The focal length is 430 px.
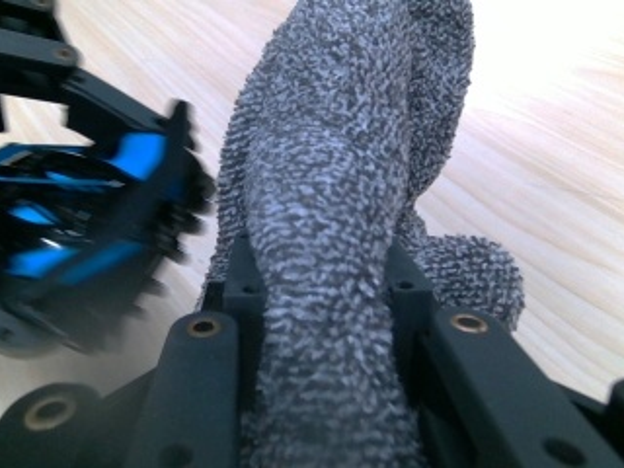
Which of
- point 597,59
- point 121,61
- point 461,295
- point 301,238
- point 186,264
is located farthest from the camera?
point 121,61

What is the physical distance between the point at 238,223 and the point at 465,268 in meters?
0.055

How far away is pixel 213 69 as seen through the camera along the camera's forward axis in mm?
318

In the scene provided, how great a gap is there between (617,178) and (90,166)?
9.84 inches

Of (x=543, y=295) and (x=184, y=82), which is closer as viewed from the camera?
(x=543, y=295)

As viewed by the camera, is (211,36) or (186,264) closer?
(186,264)

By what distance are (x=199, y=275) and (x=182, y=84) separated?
0.547 ft

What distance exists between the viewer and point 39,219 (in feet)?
0.363

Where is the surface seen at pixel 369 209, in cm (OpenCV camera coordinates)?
(1.1, -0.5, 8.1)

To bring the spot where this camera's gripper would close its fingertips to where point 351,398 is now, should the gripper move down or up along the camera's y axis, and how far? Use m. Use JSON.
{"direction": "down", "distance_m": 0.018}

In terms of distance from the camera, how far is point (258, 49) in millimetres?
326

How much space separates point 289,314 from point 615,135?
25.6 cm

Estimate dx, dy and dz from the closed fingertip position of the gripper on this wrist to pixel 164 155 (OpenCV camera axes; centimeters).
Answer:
(-3.9, -2.8, 0.2)

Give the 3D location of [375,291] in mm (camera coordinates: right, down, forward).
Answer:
(11, 10, 74)

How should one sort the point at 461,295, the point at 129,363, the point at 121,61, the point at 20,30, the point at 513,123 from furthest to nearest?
1. the point at 121,61
2. the point at 513,123
3. the point at 129,363
4. the point at 20,30
5. the point at 461,295

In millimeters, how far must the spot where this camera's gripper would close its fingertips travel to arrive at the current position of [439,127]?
58

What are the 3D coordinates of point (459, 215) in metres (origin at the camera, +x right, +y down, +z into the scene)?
(0.076, -0.010, 0.230)

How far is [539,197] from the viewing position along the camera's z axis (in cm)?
23.1

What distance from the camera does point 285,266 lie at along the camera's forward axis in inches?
2.87

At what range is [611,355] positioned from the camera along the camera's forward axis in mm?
187

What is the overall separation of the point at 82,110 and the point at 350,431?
0.125 metres

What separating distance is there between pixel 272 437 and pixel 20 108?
37.0cm

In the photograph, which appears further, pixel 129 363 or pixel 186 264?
pixel 186 264

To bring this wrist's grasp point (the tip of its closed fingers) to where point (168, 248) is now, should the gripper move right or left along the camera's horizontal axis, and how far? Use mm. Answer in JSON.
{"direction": "left", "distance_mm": 37}

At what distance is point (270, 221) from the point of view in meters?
0.079

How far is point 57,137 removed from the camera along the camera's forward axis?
29.7cm

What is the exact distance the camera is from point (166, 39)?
1.138ft
